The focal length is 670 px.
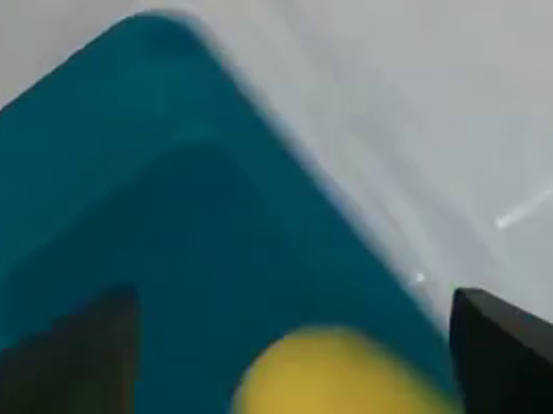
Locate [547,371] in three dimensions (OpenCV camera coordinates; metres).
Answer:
(0.032, 0.020, 0.082)

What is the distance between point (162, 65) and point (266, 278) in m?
0.08

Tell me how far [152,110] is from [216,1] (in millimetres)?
67

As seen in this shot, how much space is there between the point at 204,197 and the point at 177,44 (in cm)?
6.4

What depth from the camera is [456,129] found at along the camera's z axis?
24.1 centimetres

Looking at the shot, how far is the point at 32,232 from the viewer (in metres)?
0.24

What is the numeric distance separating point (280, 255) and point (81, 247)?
0.239ft

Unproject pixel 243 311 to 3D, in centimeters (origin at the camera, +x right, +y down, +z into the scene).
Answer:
(-1.2, 3.6, 22.9)

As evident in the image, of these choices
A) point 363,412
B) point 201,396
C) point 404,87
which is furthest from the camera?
point 404,87

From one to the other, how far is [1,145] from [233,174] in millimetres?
81

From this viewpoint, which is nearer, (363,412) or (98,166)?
(363,412)

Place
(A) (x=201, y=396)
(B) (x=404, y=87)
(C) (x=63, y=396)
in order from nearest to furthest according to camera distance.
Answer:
(C) (x=63, y=396) → (A) (x=201, y=396) → (B) (x=404, y=87)

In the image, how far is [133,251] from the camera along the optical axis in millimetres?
239

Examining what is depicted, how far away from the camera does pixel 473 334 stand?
0.328 feet

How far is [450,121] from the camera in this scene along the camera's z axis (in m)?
0.24

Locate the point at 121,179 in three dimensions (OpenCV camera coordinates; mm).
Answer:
(-57, -10, 242)

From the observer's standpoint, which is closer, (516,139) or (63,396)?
(63,396)

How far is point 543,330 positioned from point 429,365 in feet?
0.43

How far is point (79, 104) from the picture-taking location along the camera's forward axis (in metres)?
0.20

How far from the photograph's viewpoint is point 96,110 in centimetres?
20.9

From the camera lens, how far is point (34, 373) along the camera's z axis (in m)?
0.07

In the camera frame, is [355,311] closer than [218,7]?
Yes

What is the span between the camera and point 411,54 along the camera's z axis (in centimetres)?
25.0
